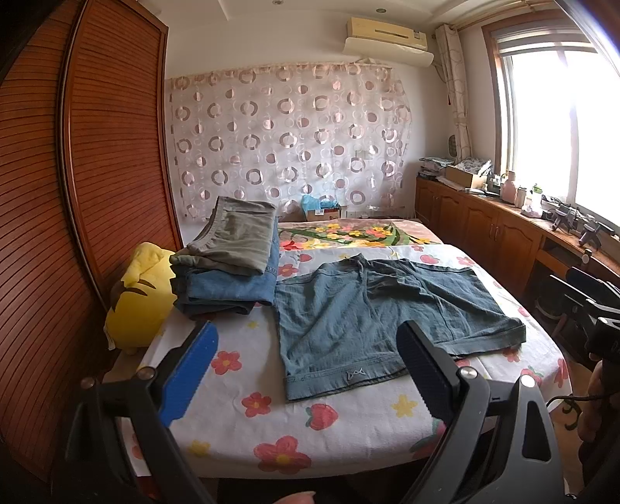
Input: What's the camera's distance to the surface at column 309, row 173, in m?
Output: 2.10m
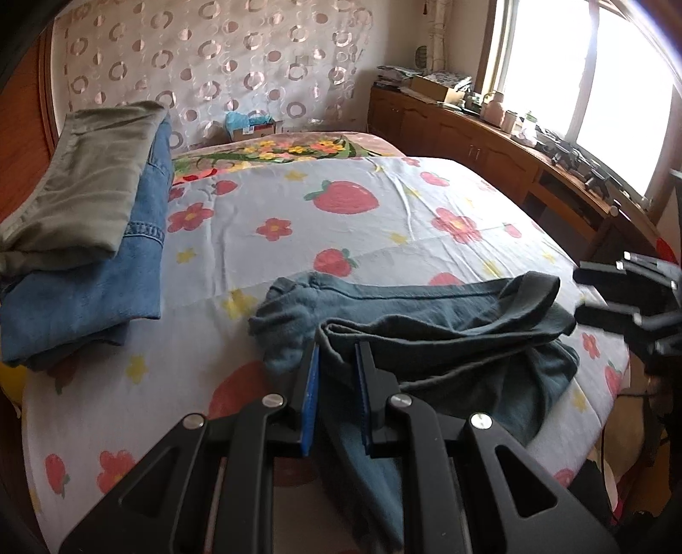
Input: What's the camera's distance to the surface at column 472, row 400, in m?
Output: 0.14m
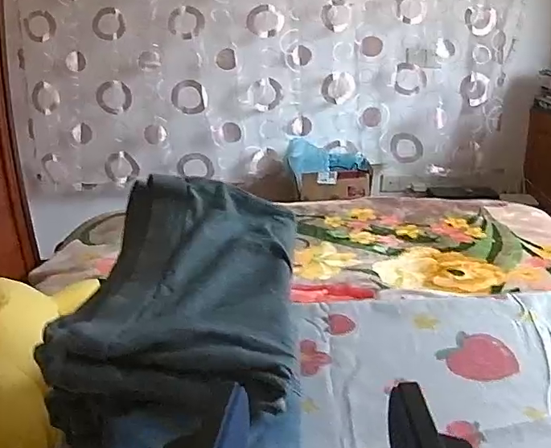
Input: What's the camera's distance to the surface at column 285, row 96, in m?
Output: 2.09m
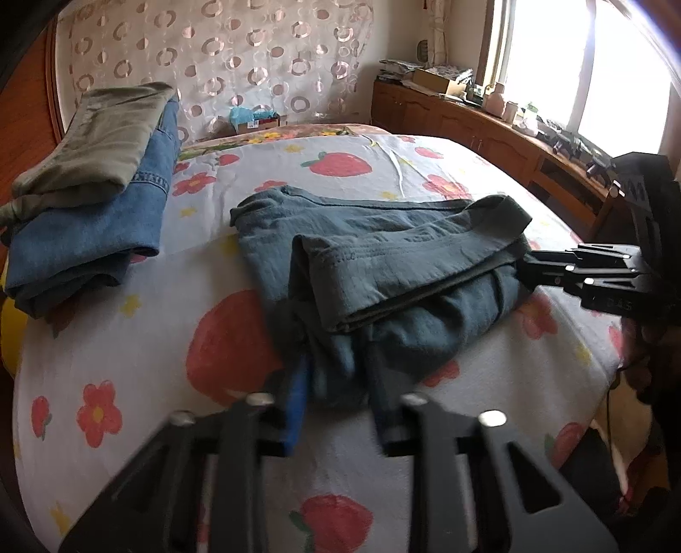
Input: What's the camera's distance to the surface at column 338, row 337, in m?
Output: 0.11m
